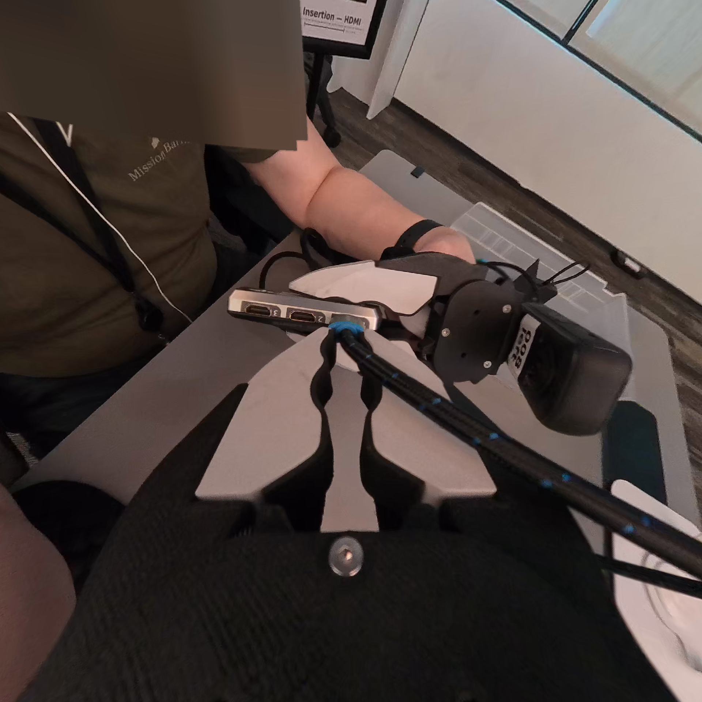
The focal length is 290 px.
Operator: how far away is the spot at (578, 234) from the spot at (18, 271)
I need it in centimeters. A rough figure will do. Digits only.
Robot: 321
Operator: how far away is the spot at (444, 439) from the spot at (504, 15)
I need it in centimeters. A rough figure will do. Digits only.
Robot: 290
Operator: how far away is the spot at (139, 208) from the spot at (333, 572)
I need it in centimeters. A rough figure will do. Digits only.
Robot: 37
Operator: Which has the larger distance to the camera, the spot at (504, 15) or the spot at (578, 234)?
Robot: spot at (578, 234)
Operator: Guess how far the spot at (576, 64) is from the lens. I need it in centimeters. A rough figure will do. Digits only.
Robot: 185
